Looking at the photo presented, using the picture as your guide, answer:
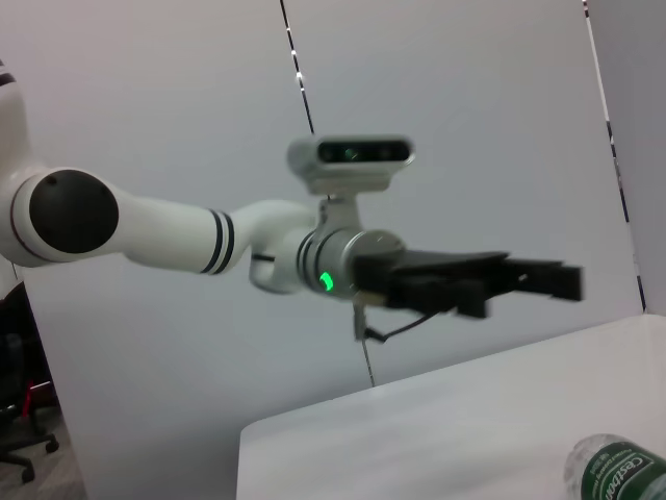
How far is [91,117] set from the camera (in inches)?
32.06

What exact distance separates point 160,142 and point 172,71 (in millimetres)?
92

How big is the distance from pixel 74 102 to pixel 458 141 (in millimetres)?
506

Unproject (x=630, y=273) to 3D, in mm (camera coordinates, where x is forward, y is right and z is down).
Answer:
(914, 417, 32)

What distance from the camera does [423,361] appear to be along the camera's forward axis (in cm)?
90.2

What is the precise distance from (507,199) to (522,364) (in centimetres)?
22.8

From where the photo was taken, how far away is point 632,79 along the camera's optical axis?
32.09 inches

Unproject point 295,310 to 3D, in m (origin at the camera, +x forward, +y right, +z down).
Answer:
(0.871, -0.062, 0.083)

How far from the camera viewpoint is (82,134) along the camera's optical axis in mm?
815

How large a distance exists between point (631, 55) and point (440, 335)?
0.44 m

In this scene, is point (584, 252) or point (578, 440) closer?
point (578, 440)

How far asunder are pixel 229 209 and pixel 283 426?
29.2 centimetres

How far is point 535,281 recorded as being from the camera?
425 millimetres

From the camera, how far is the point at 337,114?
84.9 cm

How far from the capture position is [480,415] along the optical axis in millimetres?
695

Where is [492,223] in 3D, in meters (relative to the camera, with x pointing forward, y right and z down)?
(0.889, 0.215, -0.039)

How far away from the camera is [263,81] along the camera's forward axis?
834 mm

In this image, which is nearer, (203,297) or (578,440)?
(578,440)

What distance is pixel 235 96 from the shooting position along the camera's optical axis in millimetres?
832

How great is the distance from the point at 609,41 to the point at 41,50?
2.401ft

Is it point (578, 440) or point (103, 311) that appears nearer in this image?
point (578, 440)
